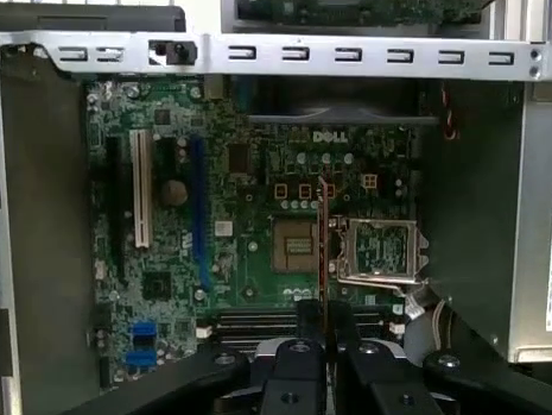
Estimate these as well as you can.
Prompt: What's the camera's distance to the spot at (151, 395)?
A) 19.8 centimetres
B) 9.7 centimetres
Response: B

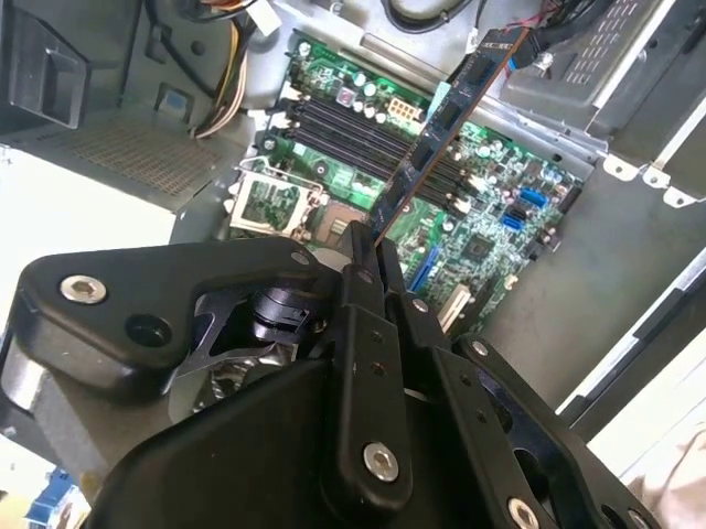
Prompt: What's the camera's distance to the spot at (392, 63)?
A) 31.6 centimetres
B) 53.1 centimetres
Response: A

